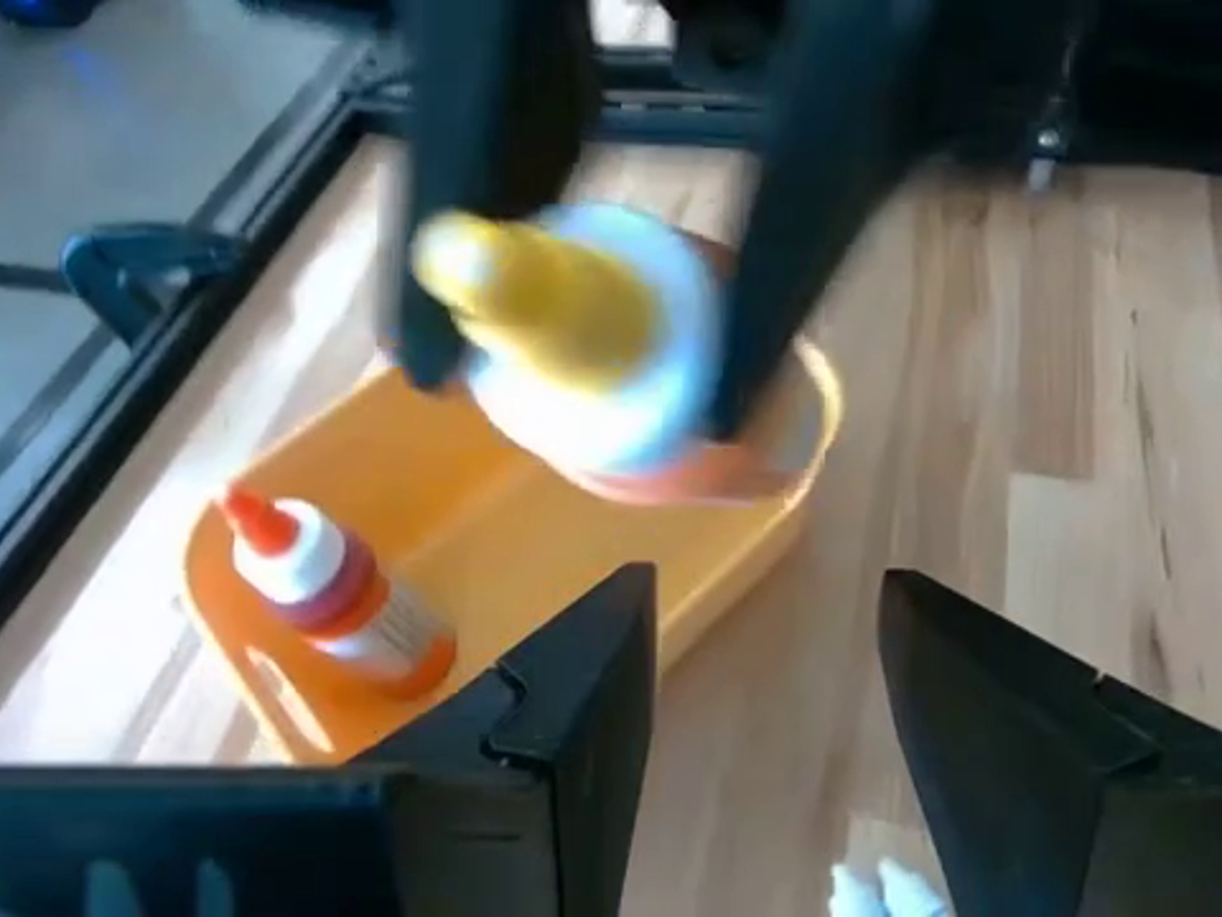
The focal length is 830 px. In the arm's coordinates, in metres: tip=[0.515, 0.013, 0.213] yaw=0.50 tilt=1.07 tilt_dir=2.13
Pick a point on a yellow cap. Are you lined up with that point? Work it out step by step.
Yellow cap: pixel (546, 301)
Going straight down, the gripper lands at: (784, 608)
Error right in the picture ≈ -0.019 m
Error up in the picture ≈ 0.001 m
Picture right, in the arm's axes = (cos(yaw), sin(yaw)) = (cos(0.50), sin(0.50)) = (0.878, 0.479)
Picture up, in the arm's axes = (-sin(yaw), cos(yaw)) = (-0.479, 0.878)
Move = error right * picture right + error up * picture up = -0.019 * (0.878, 0.479) + 0.001 * (-0.479, 0.878) = (-0.017, -0.008) m
Target = tip + move = (0.515, 0.013) + (-0.017, -0.008) = (0.498, 0.005) m
Length of the move = sqrt((-0.017)^2 + (-0.008)^2) = 0.019 m
Lined up (within 0.02 m)? 0.019 < 0.02, so yes
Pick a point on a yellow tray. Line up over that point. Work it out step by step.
Yellow tray: pixel (502, 543)
Going straight down, the gripper lands at: (784, 608)
Error right in the picture ≈ -0.119 m
Error up in the picture ≈ 0.147 m
Picture right, in the arm's axes = (cos(yaw), sin(yaw)) = (cos(0.50), sin(0.50)) = (0.878, 0.479)
Picture up, in the arm's axes = (-sin(yaw), cos(yaw)) = (-0.479, 0.878)
Move = error right * picture right + error up * picture up = -0.119 * (0.878, 0.479) + 0.147 * (-0.479, 0.878) = (-0.175, 0.072) m
Target = tip + move = (0.515, 0.013) + (-0.175, 0.072) = (0.340, 0.085) m
Length of the move = sqrt((-0.175)^2 + 0.072^2) = 0.189 m
Lined up before the move (within 0.02 m)? 0.189 >= 0.02, so no
